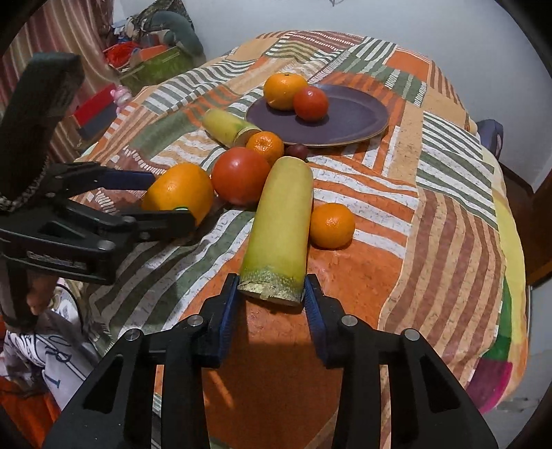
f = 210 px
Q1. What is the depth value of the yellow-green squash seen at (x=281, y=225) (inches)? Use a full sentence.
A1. The distance between the lens and the yellow-green squash seen at (x=281, y=225) is 4.8 inches.

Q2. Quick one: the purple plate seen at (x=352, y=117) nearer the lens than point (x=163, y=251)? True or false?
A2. False.

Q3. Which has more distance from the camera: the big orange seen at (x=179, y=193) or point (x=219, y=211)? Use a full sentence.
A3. Of the pair point (x=219, y=211) and the big orange seen at (x=179, y=193), the one farther out is point (x=219, y=211).

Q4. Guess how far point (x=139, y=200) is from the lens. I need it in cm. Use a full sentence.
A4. Point (x=139, y=200) sits 19.3 centimetres from the camera.

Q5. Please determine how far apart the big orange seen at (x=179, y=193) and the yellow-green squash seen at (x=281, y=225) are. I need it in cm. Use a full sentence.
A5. The real-world distance between the big orange seen at (x=179, y=193) and the yellow-green squash seen at (x=281, y=225) is approximately 7.3 centimetres.

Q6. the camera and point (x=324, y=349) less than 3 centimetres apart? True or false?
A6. False.

